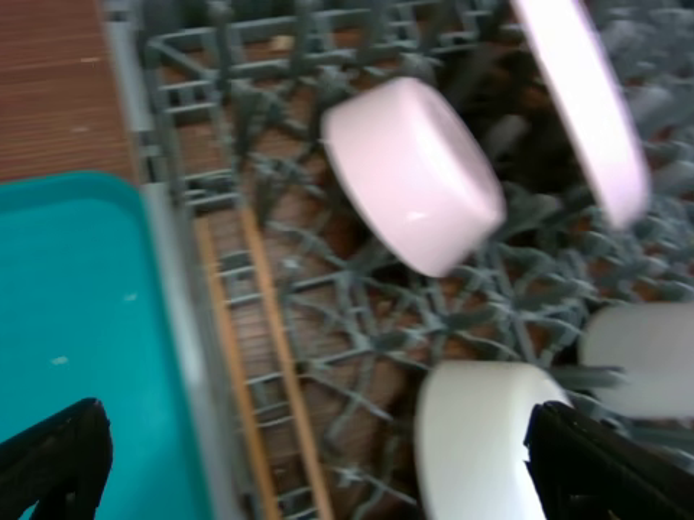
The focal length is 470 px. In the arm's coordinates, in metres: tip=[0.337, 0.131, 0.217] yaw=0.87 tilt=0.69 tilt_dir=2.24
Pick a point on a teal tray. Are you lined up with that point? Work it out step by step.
Teal tray: at (16, 327)
Going straight down, the gripper lands at: (264, 394)
Gap right in the picture ~ -0.157 m
Gap up in the picture ~ 0.039 m
Picture right, in the arm's axes = (cos(yaw), sin(yaw)) = (cos(0.87), sin(0.87)) = (0.645, 0.764)
Picture up, in the arm's axes = (-sin(yaw), cos(yaw)) = (-0.764, 0.645)
Move = gap right * picture right + gap up * picture up = -0.157 * (0.645, 0.764) + 0.039 * (-0.764, 0.645) = (-0.131, -0.095) m
Target = tip + move = (0.337, 0.131) + (-0.131, -0.095) = (0.206, 0.036) m
Distance to move = sqrt((-0.131)**2 + (-0.095)**2) = 0.162 m
Lined up (within 0.02 m)? 0.162 >= 0.02, so no
